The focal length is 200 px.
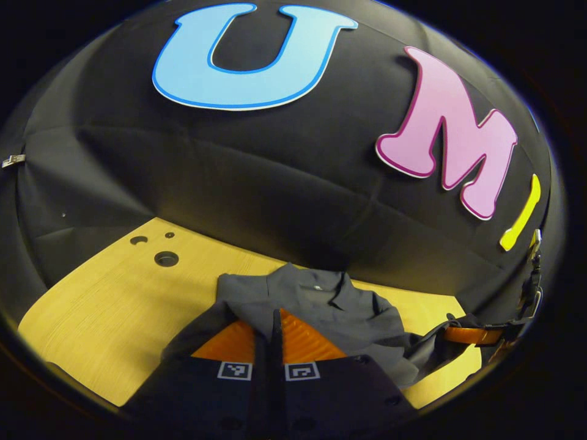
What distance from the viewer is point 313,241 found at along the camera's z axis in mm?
386

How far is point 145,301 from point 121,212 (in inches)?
12.72

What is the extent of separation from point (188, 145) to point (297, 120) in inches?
7.31

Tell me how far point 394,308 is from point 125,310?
1.725 feet

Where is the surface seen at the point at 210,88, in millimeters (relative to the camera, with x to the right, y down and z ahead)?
(-115, -226, 210)

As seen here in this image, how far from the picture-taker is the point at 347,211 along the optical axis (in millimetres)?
331

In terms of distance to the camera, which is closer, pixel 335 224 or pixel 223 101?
pixel 223 101

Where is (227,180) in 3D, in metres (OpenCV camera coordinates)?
(-0.111, -0.078, 0.316)

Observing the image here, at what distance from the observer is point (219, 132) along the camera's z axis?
26.0 centimetres

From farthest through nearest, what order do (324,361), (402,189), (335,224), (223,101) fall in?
(335,224), (402,189), (223,101), (324,361)

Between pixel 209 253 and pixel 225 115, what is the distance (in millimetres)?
323

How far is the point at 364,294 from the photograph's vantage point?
0.417 meters

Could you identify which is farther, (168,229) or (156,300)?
(168,229)

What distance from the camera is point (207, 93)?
21.4 centimetres

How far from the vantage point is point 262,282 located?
355 millimetres

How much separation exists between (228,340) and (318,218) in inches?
11.23

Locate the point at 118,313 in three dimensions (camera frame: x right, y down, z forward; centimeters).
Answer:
(-26.2, 16.4, 17.3)

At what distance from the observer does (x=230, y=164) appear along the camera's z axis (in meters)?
0.295

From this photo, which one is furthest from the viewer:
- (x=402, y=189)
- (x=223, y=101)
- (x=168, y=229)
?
(x=168, y=229)

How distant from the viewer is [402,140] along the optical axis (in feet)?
0.787

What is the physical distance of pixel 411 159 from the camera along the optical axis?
0.254 meters

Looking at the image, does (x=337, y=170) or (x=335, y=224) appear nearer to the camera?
(x=337, y=170)

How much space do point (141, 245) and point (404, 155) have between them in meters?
0.549
